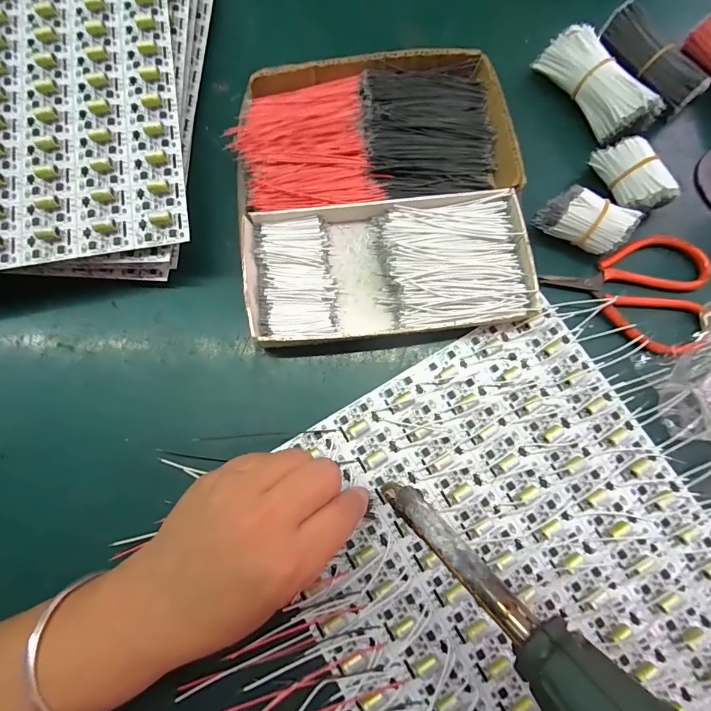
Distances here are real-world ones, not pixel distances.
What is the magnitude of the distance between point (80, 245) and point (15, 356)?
9.5 cm

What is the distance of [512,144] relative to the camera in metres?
0.28

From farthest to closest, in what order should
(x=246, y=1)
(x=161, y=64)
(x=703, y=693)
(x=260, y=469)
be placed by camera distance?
(x=246, y=1), (x=161, y=64), (x=703, y=693), (x=260, y=469)

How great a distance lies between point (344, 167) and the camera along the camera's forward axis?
28.4cm

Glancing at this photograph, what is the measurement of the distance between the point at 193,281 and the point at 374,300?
13.1 cm

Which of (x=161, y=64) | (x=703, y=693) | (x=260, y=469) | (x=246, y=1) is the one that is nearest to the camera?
(x=260, y=469)

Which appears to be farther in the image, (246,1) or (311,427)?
(246,1)

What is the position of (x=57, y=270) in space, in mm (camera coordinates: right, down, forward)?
(-205, -58, 272)

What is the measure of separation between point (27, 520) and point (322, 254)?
25.6 cm

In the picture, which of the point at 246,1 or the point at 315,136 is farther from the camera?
the point at 246,1

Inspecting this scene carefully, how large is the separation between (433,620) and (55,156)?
0.38 m

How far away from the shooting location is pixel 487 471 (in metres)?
0.25

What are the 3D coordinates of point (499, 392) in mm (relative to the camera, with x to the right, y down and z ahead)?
(96, 25, 265)

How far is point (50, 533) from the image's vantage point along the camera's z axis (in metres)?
0.25

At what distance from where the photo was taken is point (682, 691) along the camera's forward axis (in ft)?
0.74

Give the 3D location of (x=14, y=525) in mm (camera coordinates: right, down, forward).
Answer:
(-217, 108, 252)

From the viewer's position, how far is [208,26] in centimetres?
32.0

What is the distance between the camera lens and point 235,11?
0.33 meters

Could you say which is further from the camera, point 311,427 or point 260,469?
point 311,427

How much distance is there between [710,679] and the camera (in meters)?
0.22

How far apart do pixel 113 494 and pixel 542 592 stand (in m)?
0.27

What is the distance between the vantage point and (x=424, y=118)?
0.28 metres
